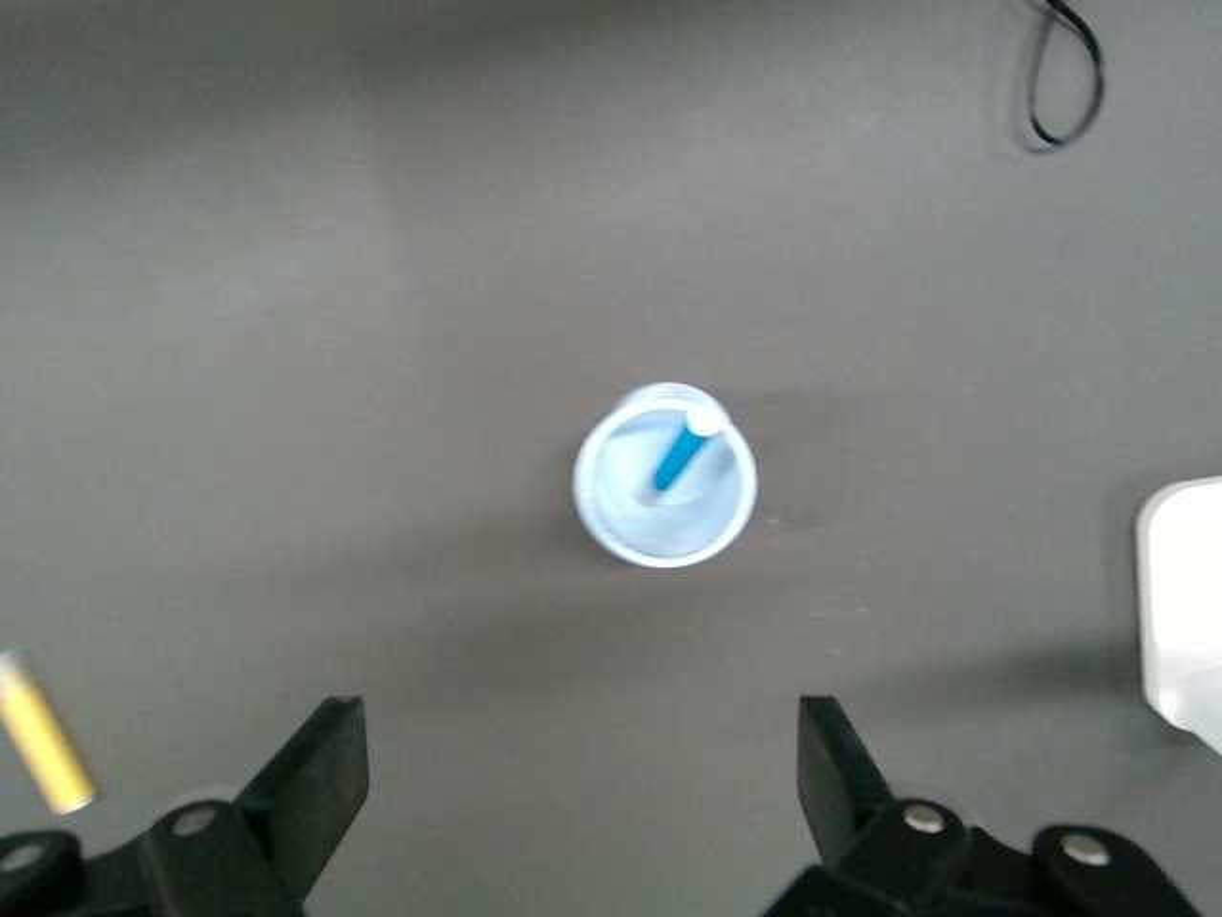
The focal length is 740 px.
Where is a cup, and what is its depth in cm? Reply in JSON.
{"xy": [684, 524], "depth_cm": 43.5}
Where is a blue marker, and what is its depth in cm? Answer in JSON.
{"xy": [707, 421], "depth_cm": 35.4}
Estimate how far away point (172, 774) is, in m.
0.555
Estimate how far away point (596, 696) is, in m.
0.518
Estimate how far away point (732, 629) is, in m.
0.501
